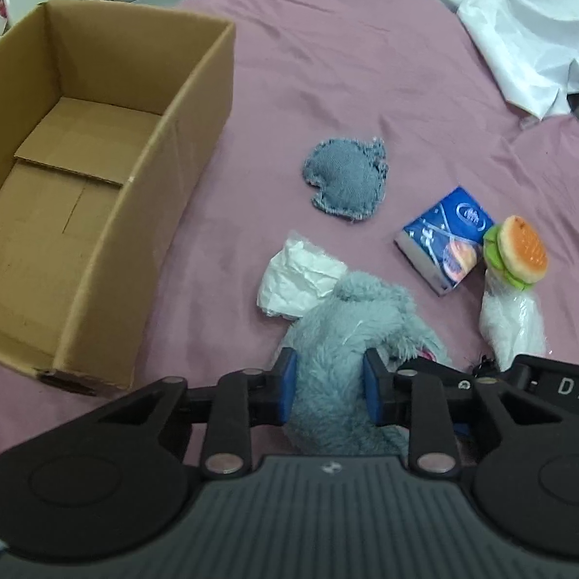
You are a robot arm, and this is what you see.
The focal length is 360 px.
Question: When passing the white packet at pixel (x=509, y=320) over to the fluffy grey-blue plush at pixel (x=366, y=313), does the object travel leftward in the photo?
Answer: yes

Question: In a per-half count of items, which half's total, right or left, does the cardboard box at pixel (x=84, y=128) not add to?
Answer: right

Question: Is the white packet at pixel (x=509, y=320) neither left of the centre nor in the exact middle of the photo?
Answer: yes

